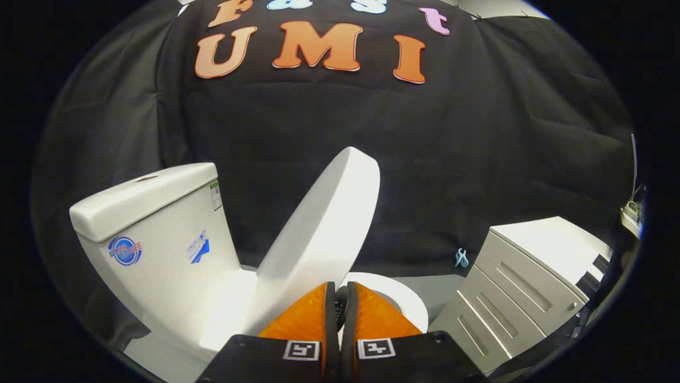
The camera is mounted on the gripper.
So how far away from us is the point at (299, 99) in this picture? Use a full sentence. The point at (299, 99) appears at a camera distance of 86.8 cm.
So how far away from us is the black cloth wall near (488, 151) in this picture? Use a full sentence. The black cloth wall near (488, 151) appears at a camera distance of 99.6 cm.
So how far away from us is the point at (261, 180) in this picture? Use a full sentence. The point at (261, 180) appears at a camera distance of 97.9 cm.
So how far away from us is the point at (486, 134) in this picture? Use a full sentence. The point at (486, 134) appears at a camera distance of 96.3 cm.
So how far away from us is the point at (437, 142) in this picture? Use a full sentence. The point at (437, 142) appears at a camera distance of 97.7 cm.
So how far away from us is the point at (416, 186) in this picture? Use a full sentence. The point at (416, 186) appears at a camera distance of 104.1 cm.
